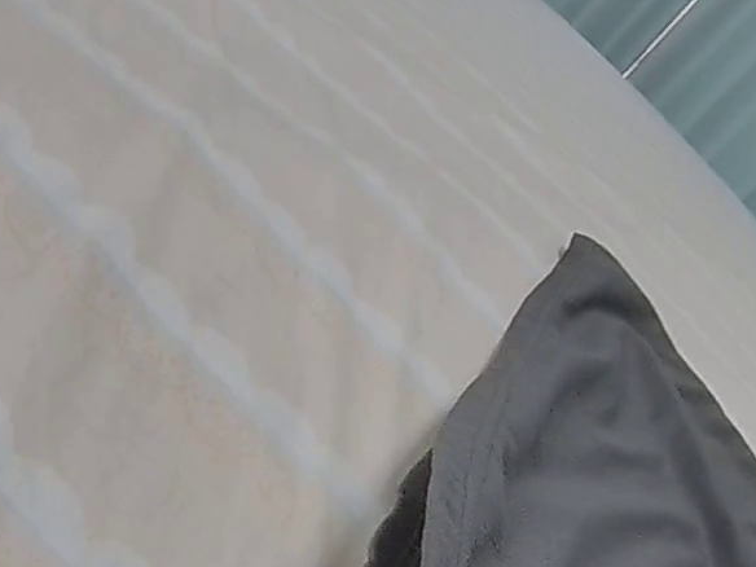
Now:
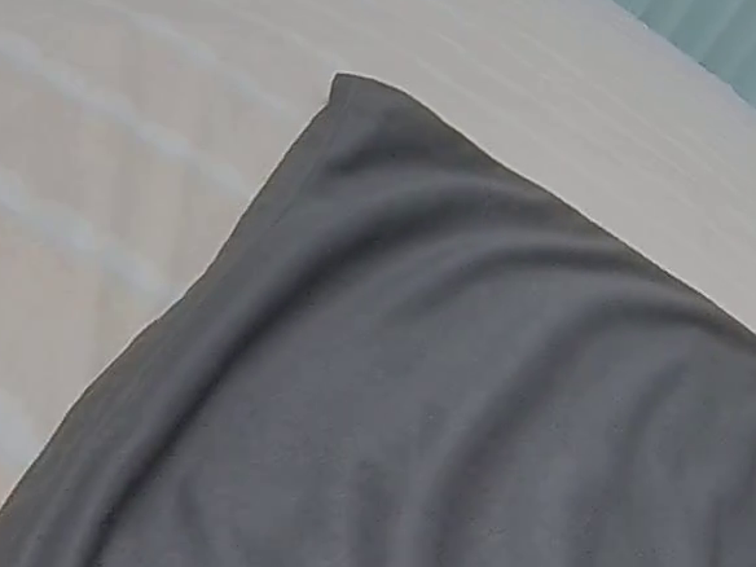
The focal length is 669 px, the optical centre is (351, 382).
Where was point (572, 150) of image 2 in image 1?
[708, 373]
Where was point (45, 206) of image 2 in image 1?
[269, 398]
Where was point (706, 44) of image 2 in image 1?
out of view
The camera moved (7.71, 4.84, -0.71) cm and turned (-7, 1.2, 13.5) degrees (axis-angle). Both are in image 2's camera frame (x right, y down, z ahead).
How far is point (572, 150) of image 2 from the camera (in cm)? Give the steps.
In image 1: (708, 373)
Lens distortion: too large to triangulate
Depth by eye ≈ 47.1 cm
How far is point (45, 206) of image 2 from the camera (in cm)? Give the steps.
In image 1: (269, 398)
Lens distortion: too large to triangulate
Depth by eye ≈ 22.3 cm
